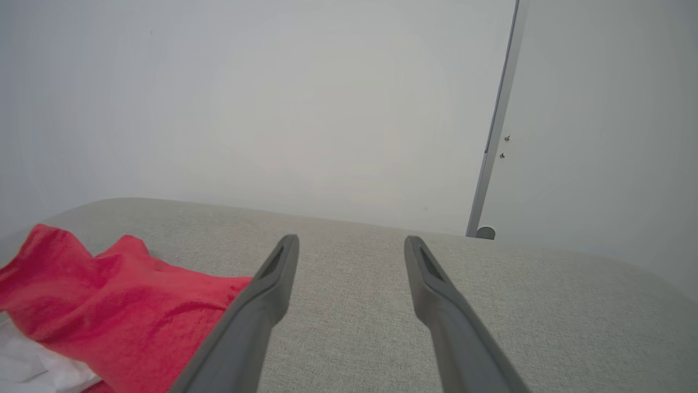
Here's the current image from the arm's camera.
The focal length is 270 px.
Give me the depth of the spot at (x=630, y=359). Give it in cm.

23.0

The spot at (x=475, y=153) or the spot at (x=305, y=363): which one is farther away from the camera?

spot at (x=475, y=153)

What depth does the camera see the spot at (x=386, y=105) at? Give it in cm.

55.9

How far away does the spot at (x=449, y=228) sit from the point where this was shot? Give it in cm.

64.9

